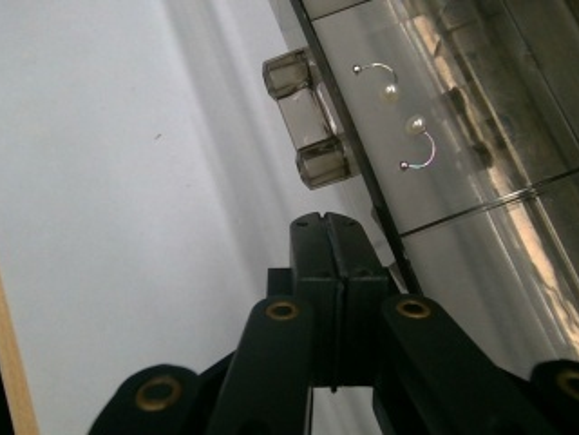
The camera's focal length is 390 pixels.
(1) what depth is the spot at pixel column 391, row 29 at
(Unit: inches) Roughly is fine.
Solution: roughly 6 in
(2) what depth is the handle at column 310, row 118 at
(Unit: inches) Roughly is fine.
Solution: roughly 4 in
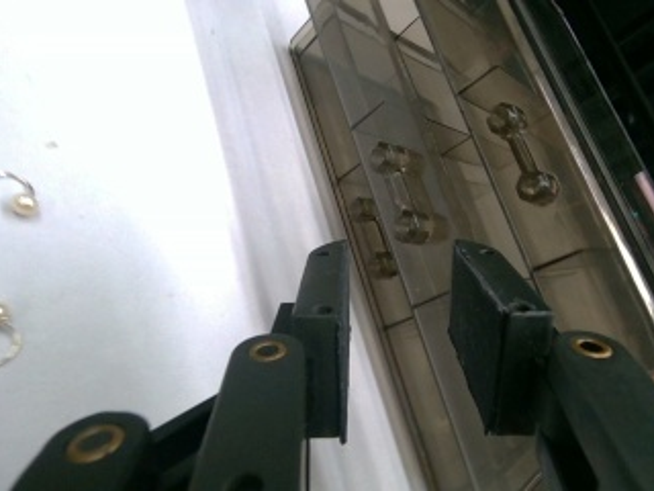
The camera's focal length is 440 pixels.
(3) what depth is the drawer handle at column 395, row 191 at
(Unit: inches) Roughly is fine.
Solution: roughly 7 in
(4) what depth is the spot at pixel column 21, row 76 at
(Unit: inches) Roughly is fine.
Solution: roughly 5 in
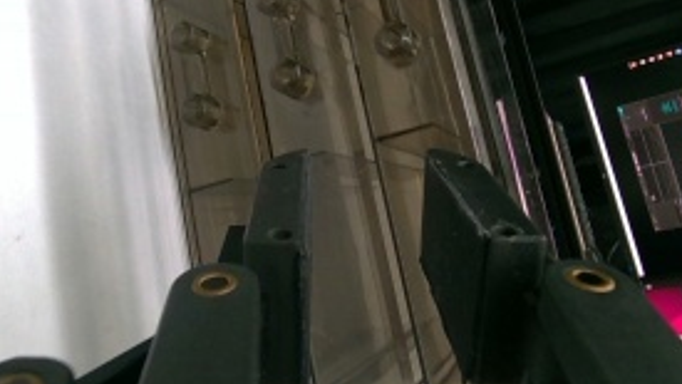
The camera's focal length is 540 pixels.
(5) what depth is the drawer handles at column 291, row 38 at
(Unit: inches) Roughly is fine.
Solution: roughly 6 in
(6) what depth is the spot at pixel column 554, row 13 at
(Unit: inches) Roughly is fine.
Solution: roughly 68 in
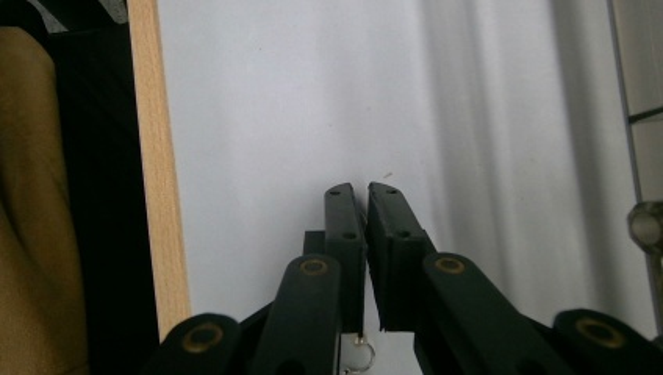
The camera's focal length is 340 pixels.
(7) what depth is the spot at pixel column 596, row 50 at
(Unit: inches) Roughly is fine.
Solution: roughly 4 in
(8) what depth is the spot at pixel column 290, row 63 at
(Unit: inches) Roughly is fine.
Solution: roughly 4 in
